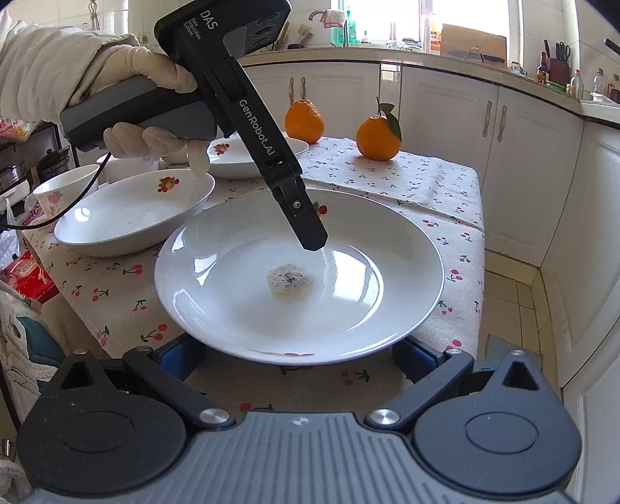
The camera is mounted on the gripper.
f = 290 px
Estimate the distance between the camera and the soiled white plate @ x=298, y=271. A rough figure will do.
approximately 189 millimetres

how far away is the soiled white plate @ x=298, y=271 from the cup @ x=66, y=194
A rough figure will do.
approximately 313 millimetres

Compute the depth of the cup @ x=66, y=194 in camera coordinates. A rough figure will do.
approximately 263 millimetres

What's the depth to the spot at x=472, y=308? A rough figure will do.
approximately 176 millimetres

How far is the spot at x=148, y=276 to the spot at x=472, y=308? A rough figure will do.
approximately 240 millimetres

distance from the spot at x=467, y=213 to the spot at x=173, y=382? A rough figure will do.
approximately 349 millimetres

